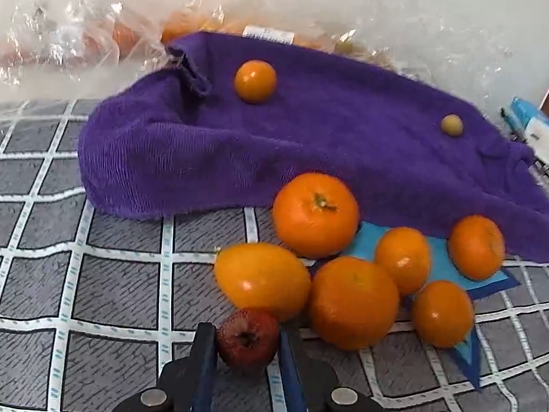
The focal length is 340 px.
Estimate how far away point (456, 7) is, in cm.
35.2
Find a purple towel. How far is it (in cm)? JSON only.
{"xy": [177, 143], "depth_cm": 15.0}
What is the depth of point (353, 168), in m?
0.166
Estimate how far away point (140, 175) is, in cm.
14.7
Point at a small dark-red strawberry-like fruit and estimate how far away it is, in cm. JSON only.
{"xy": [247, 337], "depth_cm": 11.2}
